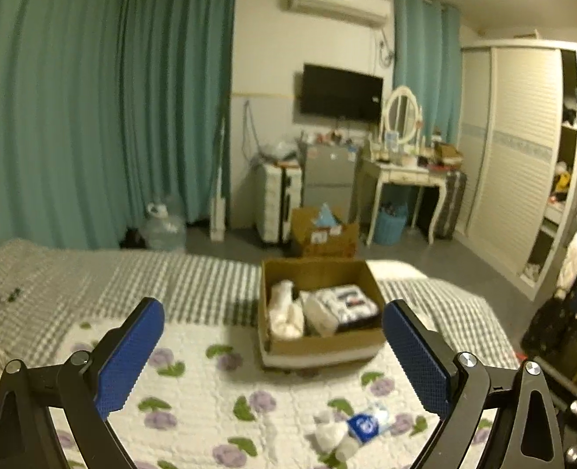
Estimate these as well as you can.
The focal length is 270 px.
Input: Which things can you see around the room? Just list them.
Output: Bed, open boxes, curtains, suitcase, screen, mirror, dressing table, wardrobe
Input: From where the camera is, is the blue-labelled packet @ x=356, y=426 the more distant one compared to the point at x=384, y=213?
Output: No.
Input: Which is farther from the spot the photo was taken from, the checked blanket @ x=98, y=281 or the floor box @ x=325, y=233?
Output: floor box
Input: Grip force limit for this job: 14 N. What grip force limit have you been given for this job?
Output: My grip force limit is 14 N.
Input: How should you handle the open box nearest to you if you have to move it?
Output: Keep it upright and grip it gently.
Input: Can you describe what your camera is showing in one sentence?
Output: My two gripper fingers are over a bed with floral and checked bedding and an open box of packages on it, in a bedroom with teal curtains, a wall-mounted screen and a dressing table.
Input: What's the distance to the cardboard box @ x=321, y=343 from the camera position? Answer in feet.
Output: 1.3
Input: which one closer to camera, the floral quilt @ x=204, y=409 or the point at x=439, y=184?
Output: floral quilt @ x=204, y=409
